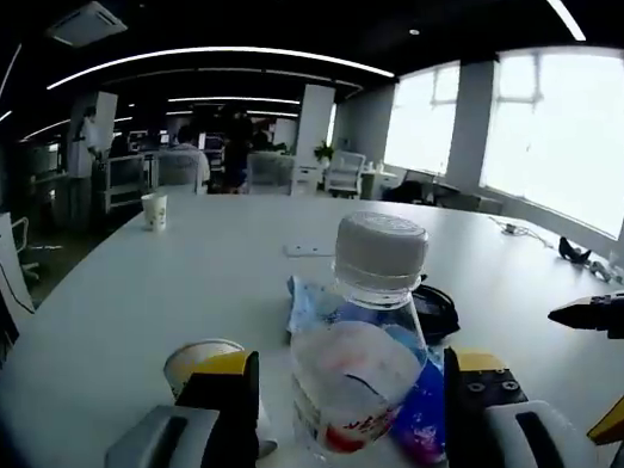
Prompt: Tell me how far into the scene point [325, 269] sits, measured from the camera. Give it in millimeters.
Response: Approximately 438 mm.

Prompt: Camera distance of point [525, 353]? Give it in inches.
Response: The depth is 8.6 in.

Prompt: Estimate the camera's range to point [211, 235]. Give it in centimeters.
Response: Close to 54.0 cm.

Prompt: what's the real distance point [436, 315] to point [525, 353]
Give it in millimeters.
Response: 151 mm or so.

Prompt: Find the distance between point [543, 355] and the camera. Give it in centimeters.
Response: Depth: 20.8 cm.

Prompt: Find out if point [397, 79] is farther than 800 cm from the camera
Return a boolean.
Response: False

